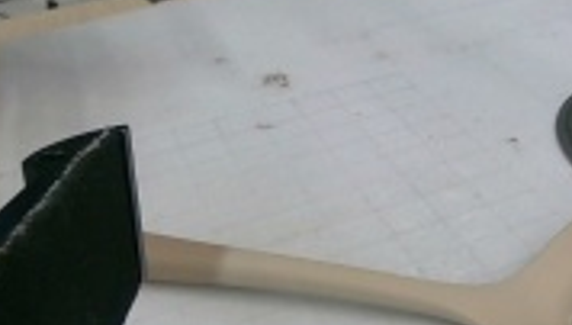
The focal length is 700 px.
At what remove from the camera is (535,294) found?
25.7 cm

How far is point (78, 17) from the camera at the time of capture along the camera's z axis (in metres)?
0.576

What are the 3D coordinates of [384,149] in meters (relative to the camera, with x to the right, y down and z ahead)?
(0.052, -0.007, 0.364)

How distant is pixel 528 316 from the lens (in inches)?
9.86

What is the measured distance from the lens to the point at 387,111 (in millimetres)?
397

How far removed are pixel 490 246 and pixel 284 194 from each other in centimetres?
10.2

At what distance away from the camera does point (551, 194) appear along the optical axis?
317 millimetres

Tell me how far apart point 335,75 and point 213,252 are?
18.8cm

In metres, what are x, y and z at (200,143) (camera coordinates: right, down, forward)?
(-0.046, -0.011, 0.392)

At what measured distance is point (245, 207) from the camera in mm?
336

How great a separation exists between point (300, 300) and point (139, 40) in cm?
30.3

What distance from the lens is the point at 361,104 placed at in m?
0.405

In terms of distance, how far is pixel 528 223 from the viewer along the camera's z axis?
0.302 metres

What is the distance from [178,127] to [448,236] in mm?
177

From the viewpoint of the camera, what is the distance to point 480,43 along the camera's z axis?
456 millimetres

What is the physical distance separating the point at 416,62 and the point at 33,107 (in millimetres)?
241

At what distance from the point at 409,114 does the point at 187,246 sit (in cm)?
15.9

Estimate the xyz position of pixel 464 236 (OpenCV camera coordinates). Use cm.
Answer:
(7.8, 3.2, 30.1)
